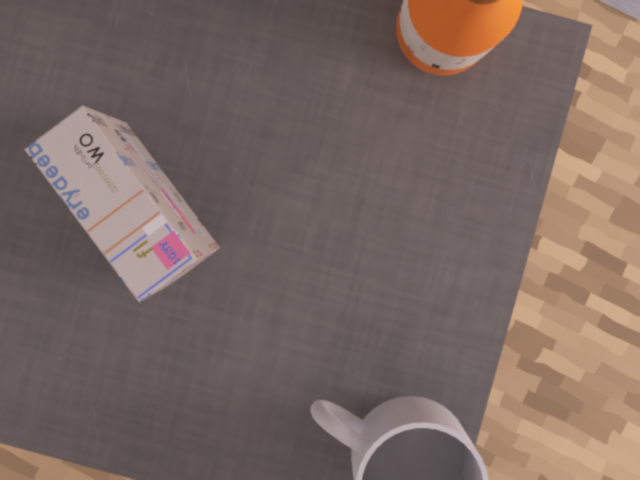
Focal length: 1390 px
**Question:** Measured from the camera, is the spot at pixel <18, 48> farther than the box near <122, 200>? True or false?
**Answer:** True.

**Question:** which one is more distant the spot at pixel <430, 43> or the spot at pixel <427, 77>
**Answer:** The spot at pixel <427, 77>.

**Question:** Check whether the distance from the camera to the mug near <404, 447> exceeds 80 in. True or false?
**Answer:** False.

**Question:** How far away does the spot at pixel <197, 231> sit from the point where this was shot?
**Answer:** 32.3 in.

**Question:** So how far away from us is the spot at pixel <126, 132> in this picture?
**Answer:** 32.9 in.

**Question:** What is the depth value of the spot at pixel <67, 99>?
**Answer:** 34.7 in.

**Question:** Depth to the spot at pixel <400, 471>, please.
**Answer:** 34.8 in.

